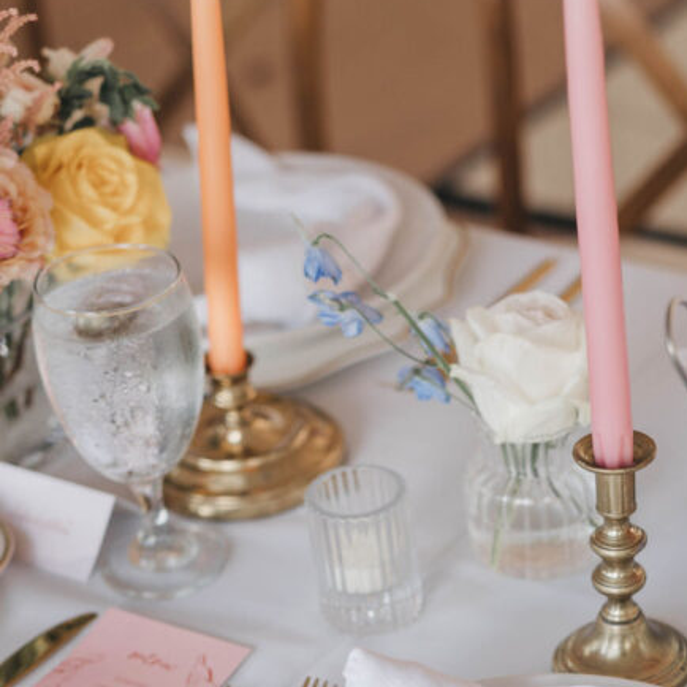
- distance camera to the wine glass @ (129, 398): 1.44 m
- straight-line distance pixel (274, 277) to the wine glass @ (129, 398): 0.28 m
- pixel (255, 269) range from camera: 1.69 m
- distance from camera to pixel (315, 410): 1.66 m
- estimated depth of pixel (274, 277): 1.69 m
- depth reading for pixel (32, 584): 1.54 m
